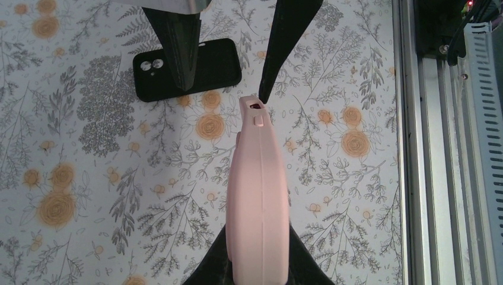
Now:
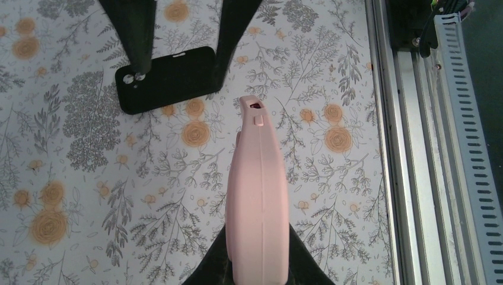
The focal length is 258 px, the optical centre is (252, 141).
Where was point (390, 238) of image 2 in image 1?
[402, 249]
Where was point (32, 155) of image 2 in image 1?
[45, 135]
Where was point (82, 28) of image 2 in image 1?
[103, 11]
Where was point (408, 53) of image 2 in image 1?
[434, 60]
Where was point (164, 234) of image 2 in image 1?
[171, 225]
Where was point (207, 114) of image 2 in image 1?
[223, 107]
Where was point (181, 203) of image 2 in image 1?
[191, 196]
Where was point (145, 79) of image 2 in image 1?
[163, 67]
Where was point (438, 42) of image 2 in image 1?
[466, 51]
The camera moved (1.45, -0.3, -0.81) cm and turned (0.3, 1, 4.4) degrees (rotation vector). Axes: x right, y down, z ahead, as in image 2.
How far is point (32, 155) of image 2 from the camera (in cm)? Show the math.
In image 1: (45, 135)
Lens distortion: small
Corrected for the turn = (45, 135) rotated by (-0.3, -1, -4.4) degrees = (38, 153)
Shift in x = 38 − 32 = 6 px, too small to triangulate
Estimated depth ≈ 35.1 cm
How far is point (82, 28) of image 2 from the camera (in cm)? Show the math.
In image 1: (103, 11)
Lens distortion: small
Corrected for the turn = (103, 11) rotated by (-0.3, -1, -4.4) degrees = (88, 23)
Shift in x = 88 − 82 = 6 px, too small to triangulate
Estimated depth ≈ 40.8 cm
